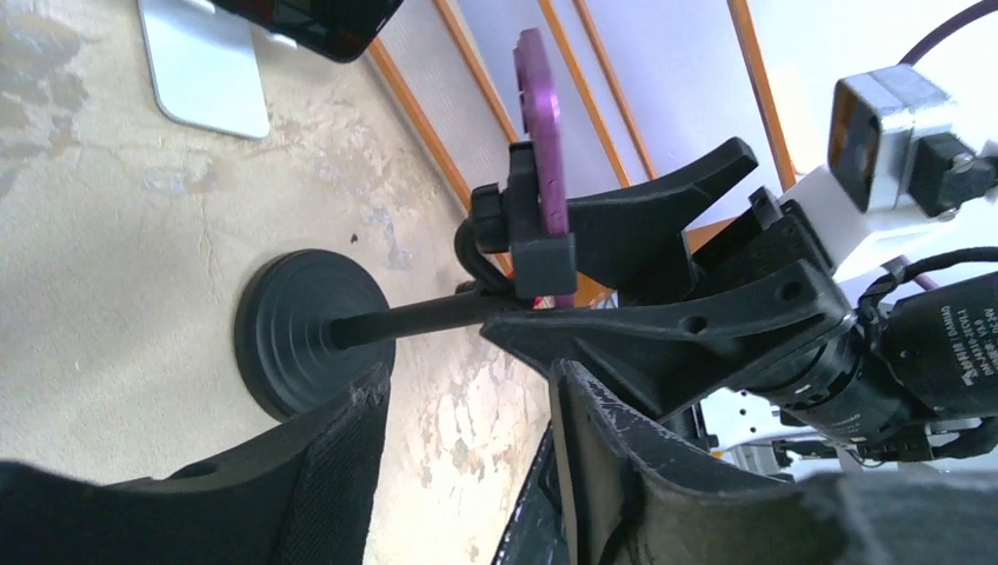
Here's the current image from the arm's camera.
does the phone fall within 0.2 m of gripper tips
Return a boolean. False
